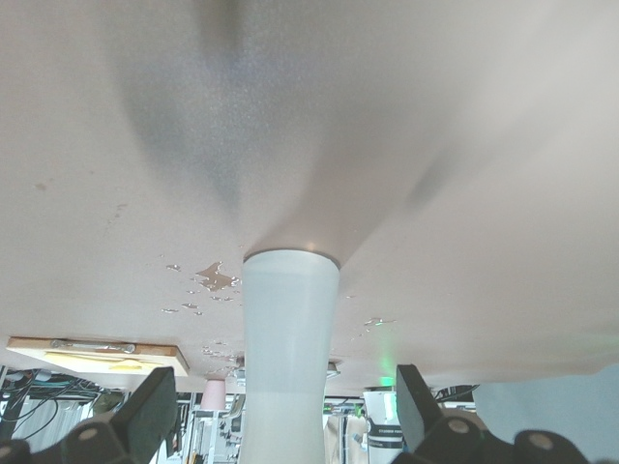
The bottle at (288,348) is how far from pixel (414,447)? Pixel (414,447) and the bottle at (288,348) sit about 12.9 centimetres from each other.
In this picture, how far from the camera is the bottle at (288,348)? The estimated depth of the bottle at (288,348) from the camera is 22.4 centimetres.
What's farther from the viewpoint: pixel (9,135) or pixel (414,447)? Seen from the camera, of pixel (9,135) and pixel (414,447) the further one is pixel (9,135).
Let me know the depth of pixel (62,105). Pixel (62,105) appears at a camera distance of 13.6 centimetres.
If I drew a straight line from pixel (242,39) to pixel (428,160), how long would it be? Pixel (242,39) and pixel (428,160) are 9.1 centimetres apart.
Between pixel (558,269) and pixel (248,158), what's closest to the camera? Between pixel (558,269) and pixel (248,158), the one closer to the camera is pixel (248,158).
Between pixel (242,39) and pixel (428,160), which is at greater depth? Comparing pixel (428,160) and pixel (242,39), the more distant object is pixel (428,160).
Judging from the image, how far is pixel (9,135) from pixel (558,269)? The direct distance between pixel (9,135) and pixel (558,269) works out to 33.3 centimetres.
